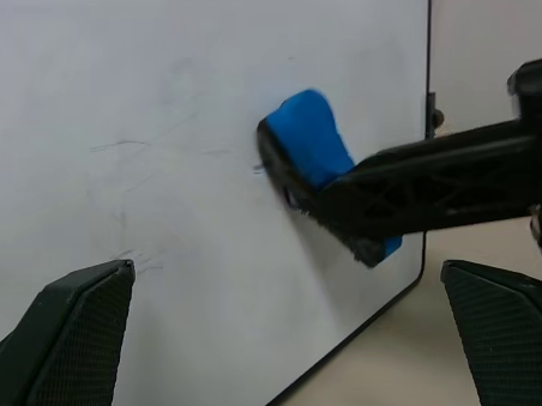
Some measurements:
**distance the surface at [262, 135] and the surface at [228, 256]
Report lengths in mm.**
47 mm

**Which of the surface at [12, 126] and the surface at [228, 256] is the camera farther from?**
the surface at [228, 256]

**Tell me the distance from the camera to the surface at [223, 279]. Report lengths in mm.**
172 mm

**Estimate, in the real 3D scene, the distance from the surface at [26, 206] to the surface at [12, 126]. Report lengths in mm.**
20 mm

